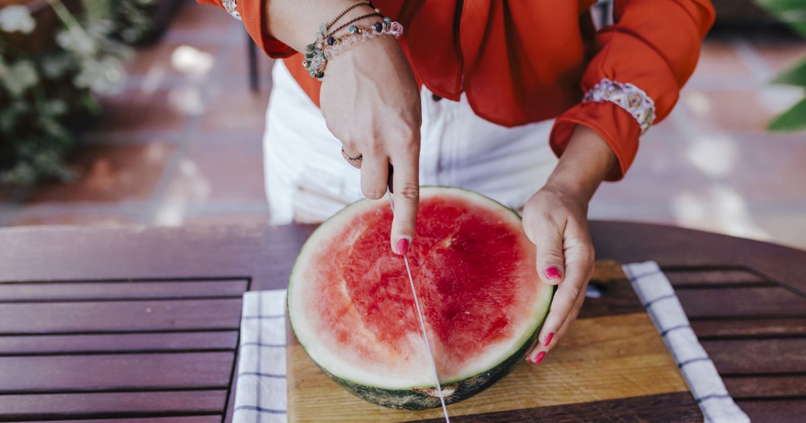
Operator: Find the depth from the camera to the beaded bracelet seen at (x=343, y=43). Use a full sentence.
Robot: The range from the camera to the beaded bracelet seen at (x=343, y=43) is 625 millimeters.
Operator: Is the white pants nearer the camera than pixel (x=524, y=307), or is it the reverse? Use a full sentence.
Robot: Between the white pants and pixel (x=524, y=307), the one that comes first in depth is pixel (x=524, y=307).
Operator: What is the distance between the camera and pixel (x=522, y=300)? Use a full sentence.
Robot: Pixel (x=522, y=300) sits 709 millimeters from the camera.
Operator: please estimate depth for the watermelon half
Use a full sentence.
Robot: The watermelon half sits 714 millimeters from the camera.
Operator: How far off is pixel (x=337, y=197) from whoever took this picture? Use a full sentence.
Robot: Seen from the camera, pixel (x=337, y=197) lies at a depth of 910 millimeters.
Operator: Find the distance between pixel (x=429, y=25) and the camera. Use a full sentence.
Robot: The estimated depth of pixel (x=429, y=25) from the camera is 734 millimeters.
